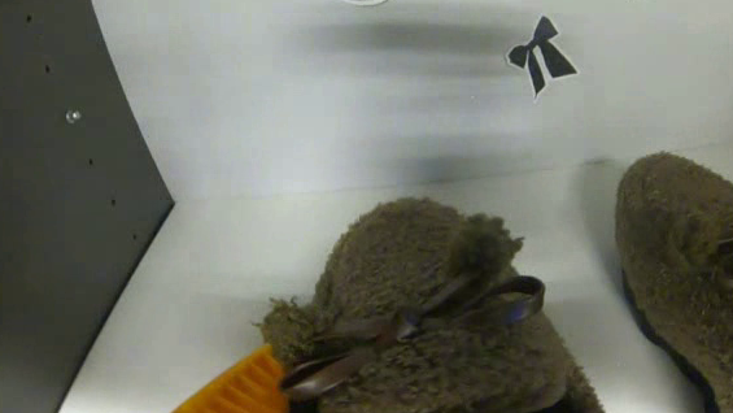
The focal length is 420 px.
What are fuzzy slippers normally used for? Keeping feet warm indoors
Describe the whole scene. The inside of what looks like a cabinet or shelf unit is seen, with a dark panel with small holes on the left and a white back panel bearing a black bow sticker. Two fuzzy brown items resembling slippers rest on the white surface, one near the middle and one at the right edge. An orange ridged gripper finger reaches in from the bottom, touching or close to the middle one.
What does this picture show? Fuzzy brown items that look like slippers, one with a shiny ribbon bow, sit on a white surface against a white back panel.
Could you estimate how far the cabinet shelf seen at 179,304 is from the camera in cm? ~21.9 centimetres
